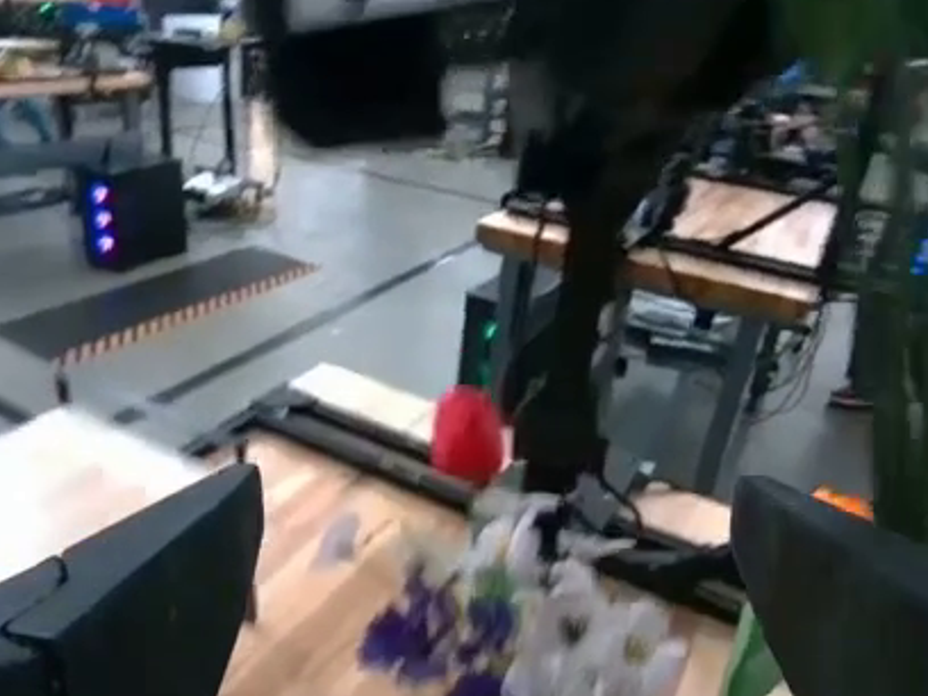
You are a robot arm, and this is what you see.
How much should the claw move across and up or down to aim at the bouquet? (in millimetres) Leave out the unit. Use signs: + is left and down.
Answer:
[-23, 121]
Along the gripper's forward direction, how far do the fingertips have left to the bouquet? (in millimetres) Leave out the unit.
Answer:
107
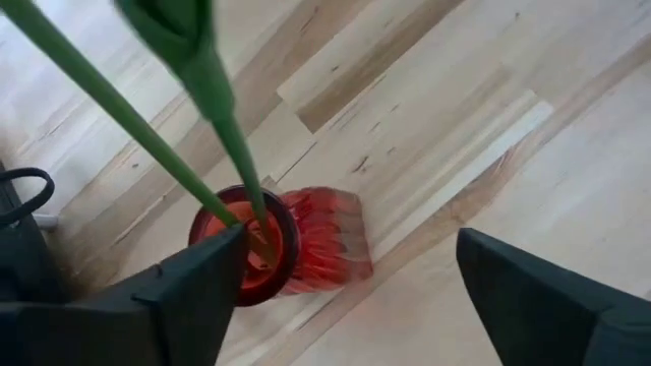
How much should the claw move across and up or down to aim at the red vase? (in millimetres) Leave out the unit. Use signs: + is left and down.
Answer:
[13, 11]
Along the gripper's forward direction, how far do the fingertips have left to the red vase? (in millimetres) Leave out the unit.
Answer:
18
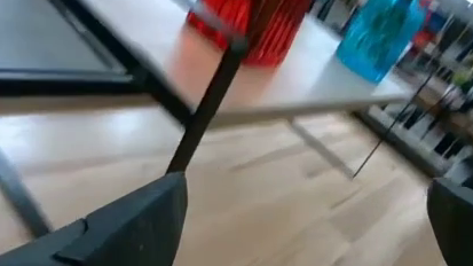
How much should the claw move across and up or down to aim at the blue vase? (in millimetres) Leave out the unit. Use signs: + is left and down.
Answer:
[-102, -29]
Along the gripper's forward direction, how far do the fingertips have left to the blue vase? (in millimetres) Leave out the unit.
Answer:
309
